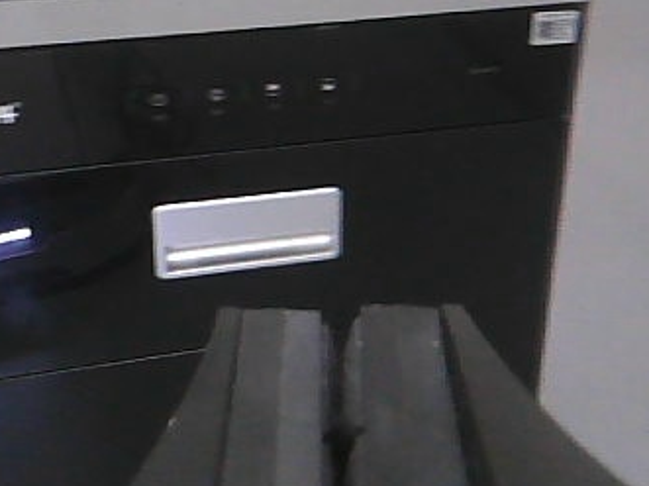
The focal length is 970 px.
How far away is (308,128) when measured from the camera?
830 mm

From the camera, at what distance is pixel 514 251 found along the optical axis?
94.9 cm

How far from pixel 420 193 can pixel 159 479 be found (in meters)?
0.812

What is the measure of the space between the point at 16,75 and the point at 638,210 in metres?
0.587

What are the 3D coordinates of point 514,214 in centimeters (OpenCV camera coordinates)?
(18.0, -2.7, 92.5)

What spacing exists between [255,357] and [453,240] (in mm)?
835

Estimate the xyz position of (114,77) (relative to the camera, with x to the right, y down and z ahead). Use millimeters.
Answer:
(-168, -132, 771)

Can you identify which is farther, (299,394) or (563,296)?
(563,296)

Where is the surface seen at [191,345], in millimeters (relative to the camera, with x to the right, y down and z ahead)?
(-124, 95, 929)

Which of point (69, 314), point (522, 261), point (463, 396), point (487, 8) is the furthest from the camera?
point (522, 261)

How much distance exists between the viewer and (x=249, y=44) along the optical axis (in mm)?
778

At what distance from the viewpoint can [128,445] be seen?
3.222ft

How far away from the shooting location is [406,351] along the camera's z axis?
0.104m

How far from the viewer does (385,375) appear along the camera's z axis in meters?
0.100

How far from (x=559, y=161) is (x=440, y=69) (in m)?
0.161

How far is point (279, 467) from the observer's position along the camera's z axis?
0.087 meters

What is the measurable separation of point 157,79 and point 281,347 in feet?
2.305

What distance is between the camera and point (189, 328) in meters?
0.919

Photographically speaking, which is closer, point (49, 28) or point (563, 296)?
point (49, 28)

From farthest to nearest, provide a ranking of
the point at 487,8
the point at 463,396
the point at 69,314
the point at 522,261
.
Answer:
the point at 522,261
the point at 69,314
the point at 487,8
the point at 463,396

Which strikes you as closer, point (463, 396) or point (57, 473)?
point (463, 396)

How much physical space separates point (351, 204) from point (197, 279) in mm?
155

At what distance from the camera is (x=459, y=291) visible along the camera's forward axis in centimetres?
96.2
